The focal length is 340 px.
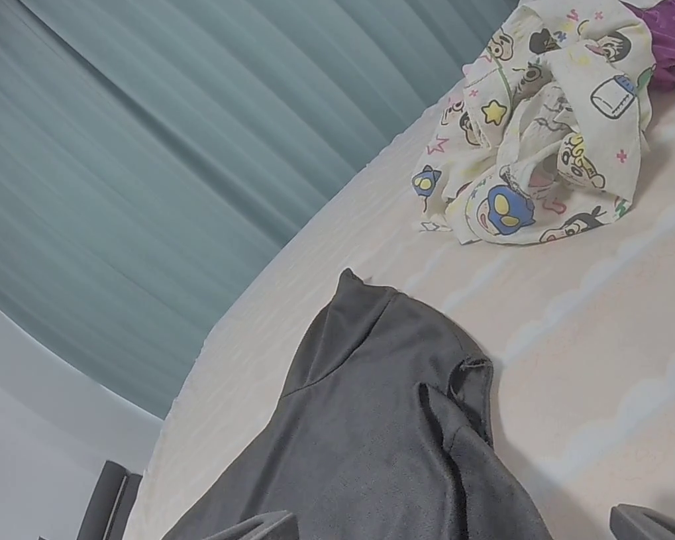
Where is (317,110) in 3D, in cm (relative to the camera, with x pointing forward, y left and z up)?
(146.1, 10.6, 66.5)

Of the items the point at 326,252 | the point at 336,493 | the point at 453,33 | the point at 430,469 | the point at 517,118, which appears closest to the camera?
the point at 430,469

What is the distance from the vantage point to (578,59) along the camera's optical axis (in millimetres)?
178

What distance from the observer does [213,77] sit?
55.74 inches

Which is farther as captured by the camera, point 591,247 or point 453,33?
point 453,33

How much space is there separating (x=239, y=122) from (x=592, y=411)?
64.62 inches

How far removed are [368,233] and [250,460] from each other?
14.52 inches

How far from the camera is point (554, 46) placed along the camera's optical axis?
243 millimetres

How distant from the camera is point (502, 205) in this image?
21.9cm

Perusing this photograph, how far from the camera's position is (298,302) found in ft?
2.03

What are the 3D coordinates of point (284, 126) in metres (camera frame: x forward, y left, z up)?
(1.497, 0.242, 0.608)

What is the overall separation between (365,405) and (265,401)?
0.23 metres

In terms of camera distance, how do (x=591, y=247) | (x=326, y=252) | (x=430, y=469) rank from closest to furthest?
(x=430, y=469) → (x=591, y=247) → (x=326, y=252)

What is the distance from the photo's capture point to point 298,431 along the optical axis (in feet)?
0.99

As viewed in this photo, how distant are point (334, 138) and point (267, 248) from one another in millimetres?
593

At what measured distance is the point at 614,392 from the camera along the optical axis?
108 millimetres

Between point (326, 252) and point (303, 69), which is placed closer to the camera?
point (326, 252)

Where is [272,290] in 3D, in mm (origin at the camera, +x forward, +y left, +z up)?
(912, 167, -50)

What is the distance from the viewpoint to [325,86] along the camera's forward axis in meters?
1.41

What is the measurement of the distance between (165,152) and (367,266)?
1.49 metres

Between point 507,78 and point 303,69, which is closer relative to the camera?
point 507,78

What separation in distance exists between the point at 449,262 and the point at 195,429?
2.141ft

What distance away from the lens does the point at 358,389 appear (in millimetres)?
267
